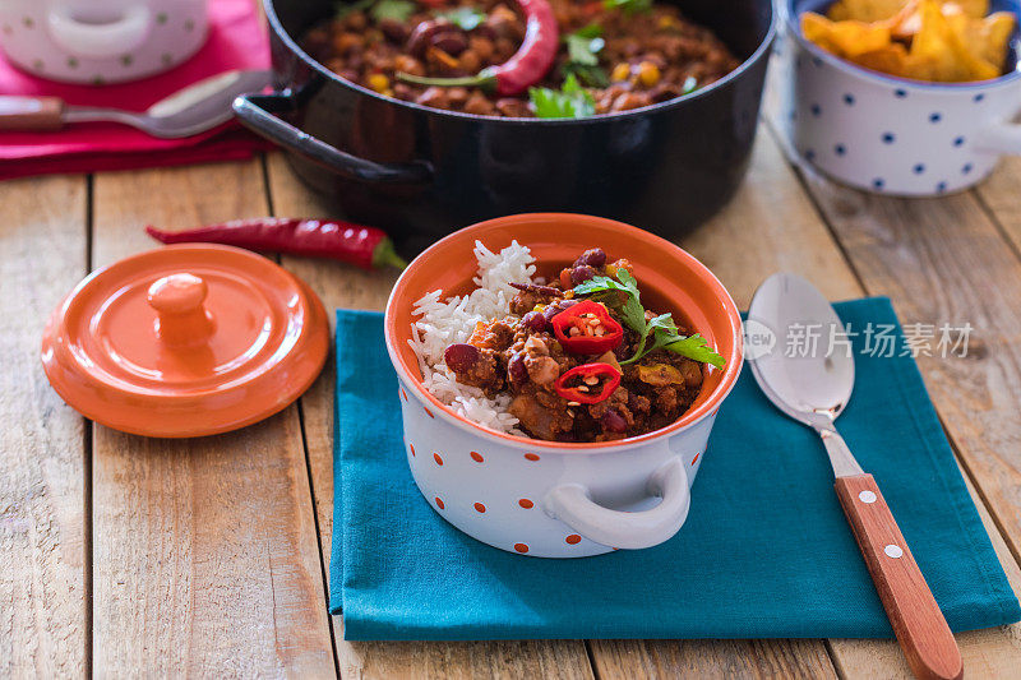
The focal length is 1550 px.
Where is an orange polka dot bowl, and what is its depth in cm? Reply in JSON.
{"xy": [558, 471], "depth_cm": 49.2}
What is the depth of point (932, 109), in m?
0.67
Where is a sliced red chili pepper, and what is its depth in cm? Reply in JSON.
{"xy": [587, 329], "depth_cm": 51.5}
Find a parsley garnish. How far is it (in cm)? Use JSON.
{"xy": [645, 327], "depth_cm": 52.7}
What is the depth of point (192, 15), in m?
0.74
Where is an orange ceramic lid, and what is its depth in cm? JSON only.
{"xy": [185, 341], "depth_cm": 58.2}
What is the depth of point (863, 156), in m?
0.70
